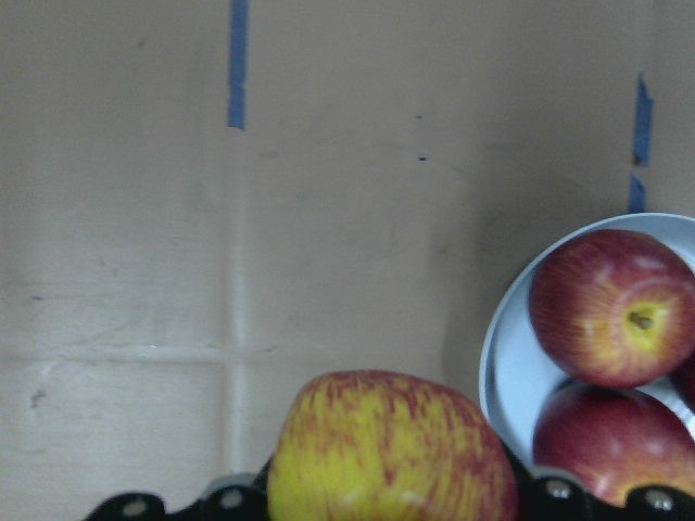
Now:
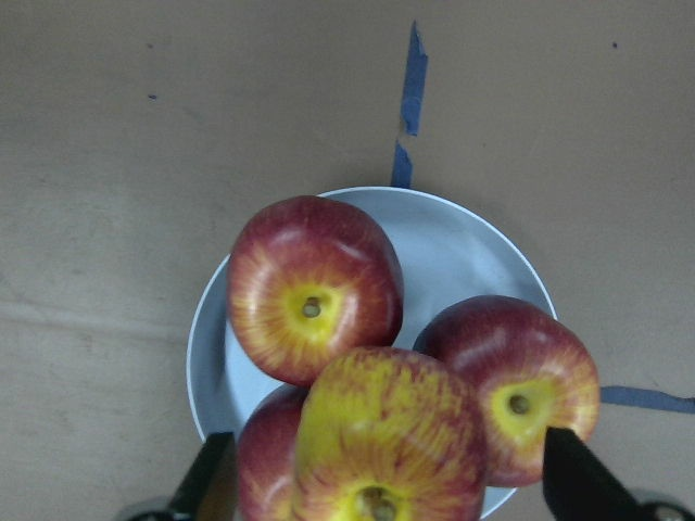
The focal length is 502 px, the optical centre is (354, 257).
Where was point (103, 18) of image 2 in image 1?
[377, 97]
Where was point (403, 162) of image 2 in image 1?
[637, 189]
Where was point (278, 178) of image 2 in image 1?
[533, 215]
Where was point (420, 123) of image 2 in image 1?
[650, 156]
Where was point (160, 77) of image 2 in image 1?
[428, 141]
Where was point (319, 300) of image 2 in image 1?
[649, 314]
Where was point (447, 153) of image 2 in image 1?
[674, 179]
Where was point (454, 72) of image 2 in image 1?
[675, 111]
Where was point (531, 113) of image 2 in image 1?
out of view
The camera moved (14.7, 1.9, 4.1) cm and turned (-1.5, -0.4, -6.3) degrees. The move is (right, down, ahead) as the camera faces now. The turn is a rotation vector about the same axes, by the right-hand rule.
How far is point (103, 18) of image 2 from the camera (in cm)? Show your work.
Match in image 1: (377, 97)
Lens distortion: small
Without the rotation = (377, 97) rotated by (1.5, 0.4, 6.3) degrees = (399, 86)
Parallax in x = 399 - 103 = 296 px
Pixels from centre = 399 - 354 = 45 px
Depth = (focal length * move right - pixels from centre * move ahead) / parallax = (502 * 14.7 - 45 * 4.1) / 296 = (7379.4 - 184.5) / 296 = 7194.9 / 296 = 24.3 cm
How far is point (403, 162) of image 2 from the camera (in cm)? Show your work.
Match in image 1: (637, 189)
Lens distortion: small
Without the rotation = (637, 189) rotated by (1.5, 0.4, 6.3) degrees = (649, 207)
Parallax in x = 649 - 403 = 246 px
Pixels from centre = 649 - 354 = 295 px
Depth = (focal length * move right - pixels from centre * move ahead) / parallax = (502 * 14.7 - 295 * 4.1) / 246 = (7379.4 - 1209.5) / 246 = 6169.9 / 246 = 25.1 cm
